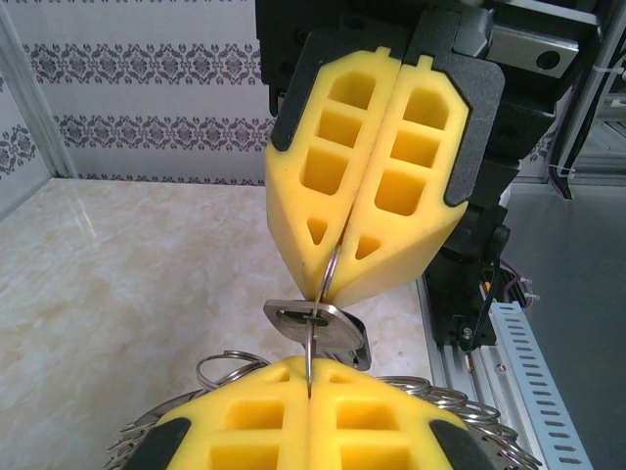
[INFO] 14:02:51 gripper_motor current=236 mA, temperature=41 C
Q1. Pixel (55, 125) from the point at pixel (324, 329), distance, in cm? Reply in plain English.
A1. Best guess: 91.0 centimeters.

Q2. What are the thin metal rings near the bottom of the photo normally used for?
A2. Holding keys together

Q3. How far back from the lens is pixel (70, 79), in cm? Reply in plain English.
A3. The camera is 73.3 centimeters from pixel (70, 79).

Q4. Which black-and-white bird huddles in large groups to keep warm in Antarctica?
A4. The emperor penguin

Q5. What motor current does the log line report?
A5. 236 mA

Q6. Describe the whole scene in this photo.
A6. Two pairs of yellow gripper fingers meet near the middle, with a thin metal ring and a flat metal piece between them. More metal rings are gathered around the lower gripper. Behind them are a pale marbled surface, a wall with ornate dark bands, and black robot parts on the right.

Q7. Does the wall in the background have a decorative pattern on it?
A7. Yes, it does

